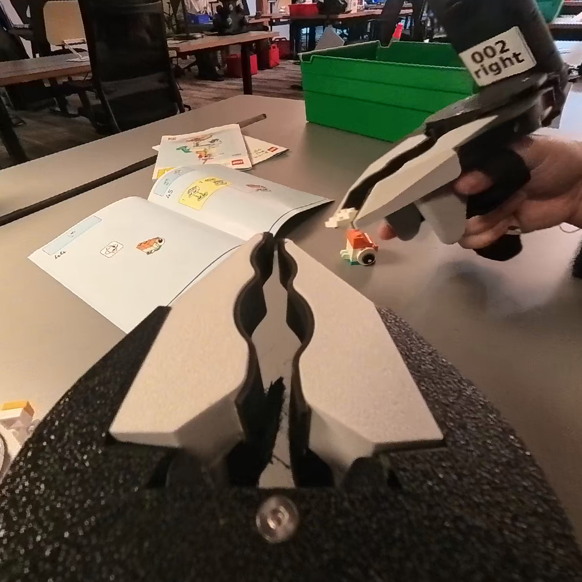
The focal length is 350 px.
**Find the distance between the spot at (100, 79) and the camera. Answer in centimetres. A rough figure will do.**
I'd say 170 cm.

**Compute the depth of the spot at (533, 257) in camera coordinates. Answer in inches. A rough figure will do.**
I'd estimate 12 in.

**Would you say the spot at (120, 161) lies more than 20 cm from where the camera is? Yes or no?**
Yes.

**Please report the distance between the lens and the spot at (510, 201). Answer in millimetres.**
Somewhere near 231 mm.

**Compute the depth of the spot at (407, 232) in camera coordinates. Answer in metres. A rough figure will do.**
0.25 m, roughly.

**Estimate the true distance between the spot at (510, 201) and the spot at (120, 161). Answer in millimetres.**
I'd say 472 mm.

